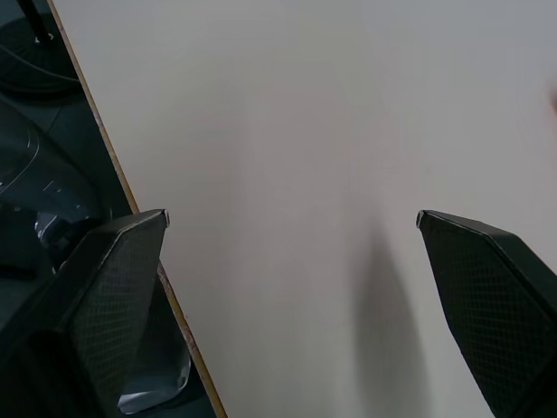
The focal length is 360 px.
Question: camera to point (308, 221) distance pls
Answer: 127 mm

Question: Depth estimate for point (379, 276), please.
Answer: 119 mm

Question: How far does point (400, 354) lie from the point of view of this shot?
Answer: 108 mm

Question: Estimate the camera's range to point (164, 279).
Answer: 103 mm

Question: Could you estimate how far point (205, 326) is from the camera?
Answer: 105 mm

Question: If you measured straight from point (379, 276) to point (86, 250) with a ruler, what would you get?
Answer: 88 mm

